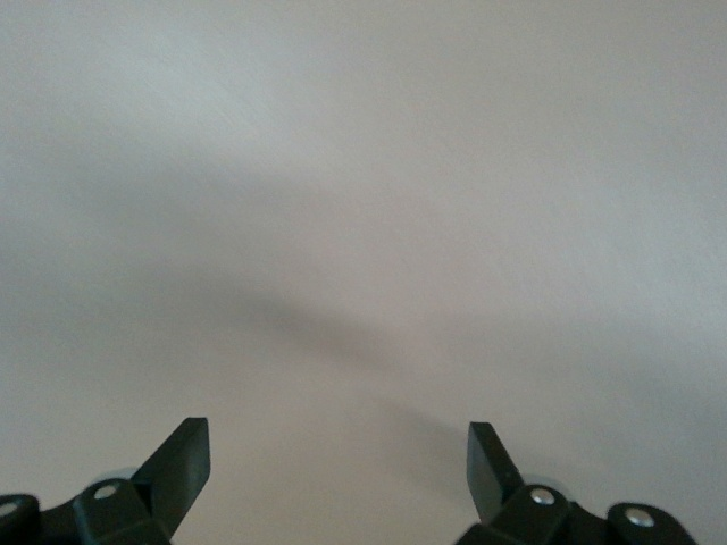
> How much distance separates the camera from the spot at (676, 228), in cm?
Roughly 23.3 cm
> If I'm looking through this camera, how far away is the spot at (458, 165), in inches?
Roughly 9.5 in
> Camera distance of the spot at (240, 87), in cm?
Roughly 25.1 cm
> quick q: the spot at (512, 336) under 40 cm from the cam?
Yes
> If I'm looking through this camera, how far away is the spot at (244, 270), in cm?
Roughly 26.5 cm
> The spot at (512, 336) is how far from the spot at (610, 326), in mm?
Roughly 53 mm
